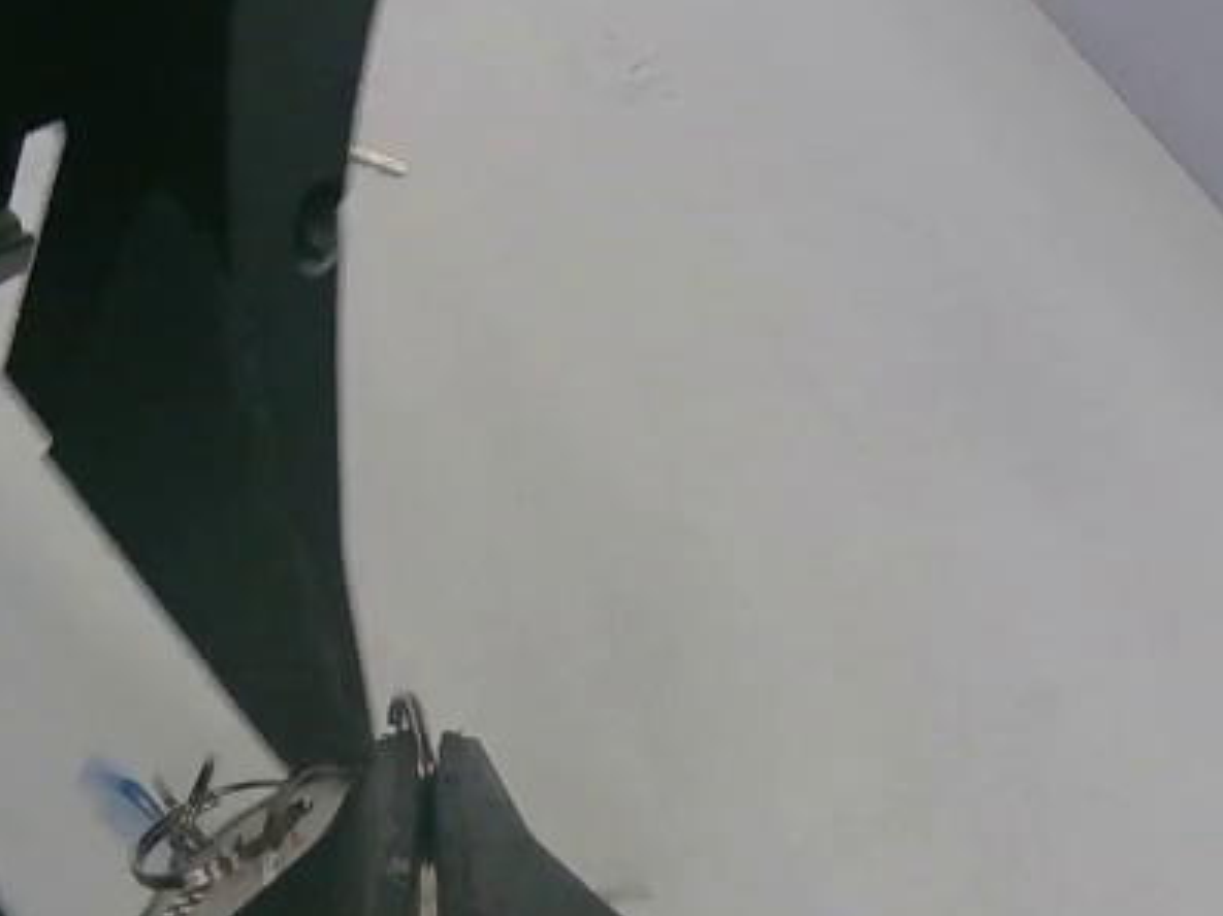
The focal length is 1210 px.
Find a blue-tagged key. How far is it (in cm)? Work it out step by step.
Location: (131, 809)
Edges: (85, 765), (147, 826)
Apparent size = √((147 − 85)² + (826 − 765)²) = 87 px
True size ≈ 2.8 cm
Depth = focal length × true size / apparent size = 1210 × 2.8 / 87 = 38.9 cm
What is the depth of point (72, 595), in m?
0.41
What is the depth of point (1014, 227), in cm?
54.8
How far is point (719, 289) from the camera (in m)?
0.51
